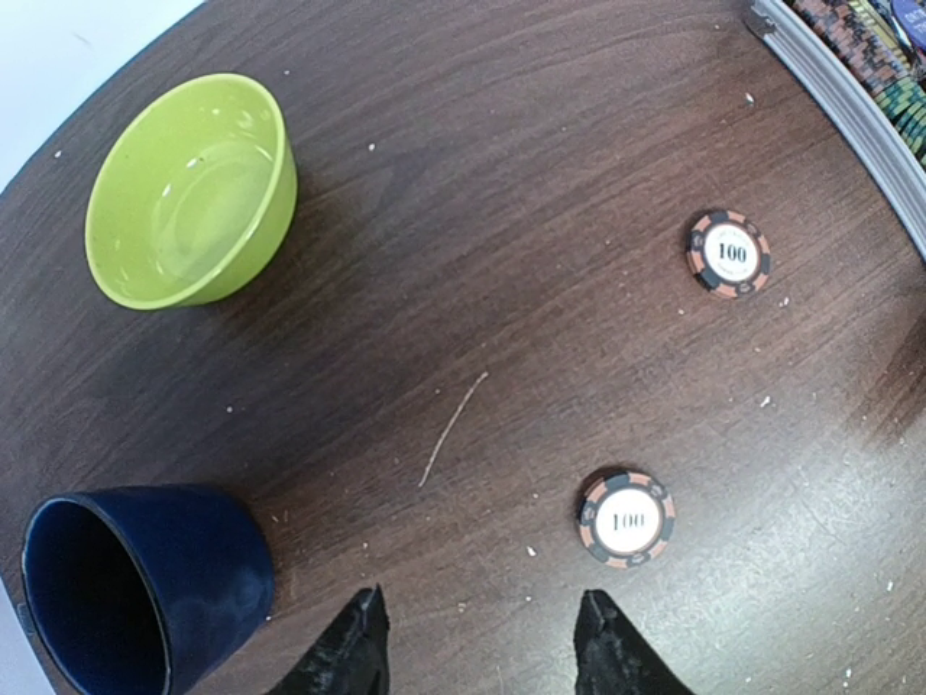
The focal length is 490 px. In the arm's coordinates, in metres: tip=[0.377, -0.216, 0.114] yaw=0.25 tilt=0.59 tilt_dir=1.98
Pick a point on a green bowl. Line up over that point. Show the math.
Green bowl: at (191, 209)
Going straight down, the gripper lands at: (506, 528)
Error right in the picture: about -0.159 m
Error up in the picture: about 0.148 m
Picture right, in the arm's axes = (cos(yaw), sin(yaw)) = (cos(0.25), sin(0.25)) = (0.969, 0.247)
Picture up, in the arm's axes = (-sin(yaw), cos(yaw)) = (-0.247, 0.969)
Move = error right * picture right + error up * picture up = -0.159 * (0.969, 0.247) + 0.148 * (-0.247, 0.969) = (-0.191, 0.104) m
New position = tip + move = (0.377, -0.216) + (-0.191, 0.104) = (0.186, -0.112) m
Distance to move = sqrt((-0.191)^2 + 0.104^2) = 0.217 m
Lined up before moving (within 0.02 m)? 0.217 >= 0.02, so no
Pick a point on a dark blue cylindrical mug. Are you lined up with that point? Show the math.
Dark blue cylindrical mug: at (149, 579)
Going straight down, the gripper lands at: (506, 528)
Error right in the picture: about -0.105 m
Error up in the picture: about -0.011 m
Picture right, in the arm's axes = (cos(yaw), sin(yaw)) = (cos(0.25), sin(0.25)) = (0.969, 0.247)
Picture up, in the arm's axes = (-sin(yaw), cos(yaw)) = (-0.247, 0.969)
Move = error right * picture right + error up * picture up = -0.105 * (0.969, 0.247) + (-0.011) * (-0.247, 0.969) = (-0.099, -0.037) m
New position = tip + move = (0.377, -0.216) + (-0.099, -0.037) = (0.278, -0.253) m
Distance to move = sqrt((-0.099)^2 + (-0.037)^2) = 0.106 m
Lined up (within 0.02 m)? 0.106 >= 0.02, so no
